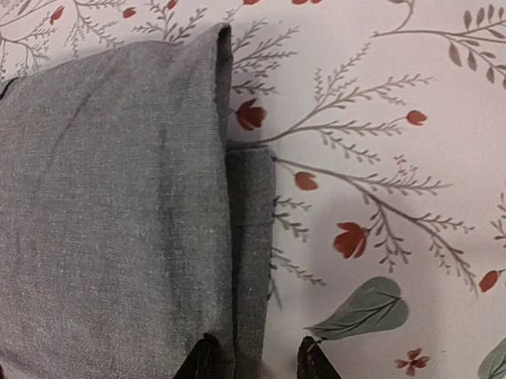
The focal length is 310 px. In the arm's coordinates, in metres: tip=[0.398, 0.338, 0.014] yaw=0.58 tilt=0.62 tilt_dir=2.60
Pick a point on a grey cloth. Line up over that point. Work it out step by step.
Grey cloth: at (118, 234)
Spot straight below the gripper: (258, 346)
Error right in the picture ≈ -0.052 m
Error up in the picture ≈ 0.040 m
Picture right, in the arm's axes = (cos(yaw), sin(yaw)) = (cos(0.58), sin(0.58)) = (0.836, 0.548)
Picture up, in the arm's axes = (-sin(yaw), cos(yaw)) = (-0.548, 0.836)
Move = error right * picture right + error up * picture up = -0.052 * (0.836, 0.548) + 0.040 * (-0.548, 0.836) = (-0.065, 0.005) m
New position = tip + move = (0.398, 0.338) + (-0.065, 0.005) = (0.333, 0.343) m
Distance to move = sqrt((-0.065)^2 + 0.005^2) = 0.065 m
Lined up already (within 0.02 m)? 0.065 >= 0.02, so no
